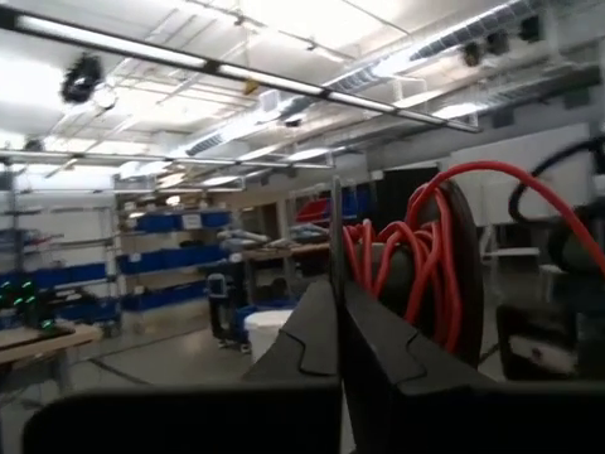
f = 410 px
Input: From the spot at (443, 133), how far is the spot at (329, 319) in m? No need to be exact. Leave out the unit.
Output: 5.8
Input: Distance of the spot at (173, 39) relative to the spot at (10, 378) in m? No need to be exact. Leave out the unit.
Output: 3.0
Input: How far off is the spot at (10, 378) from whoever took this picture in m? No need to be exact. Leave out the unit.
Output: 2.0
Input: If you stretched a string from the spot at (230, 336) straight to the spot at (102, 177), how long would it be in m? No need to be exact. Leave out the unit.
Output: 3.0
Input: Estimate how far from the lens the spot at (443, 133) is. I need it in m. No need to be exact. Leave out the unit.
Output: 5.4
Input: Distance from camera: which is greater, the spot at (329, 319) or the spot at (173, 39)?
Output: spot at (173, 39)
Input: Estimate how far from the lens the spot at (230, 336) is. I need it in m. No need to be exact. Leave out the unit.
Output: 4.0
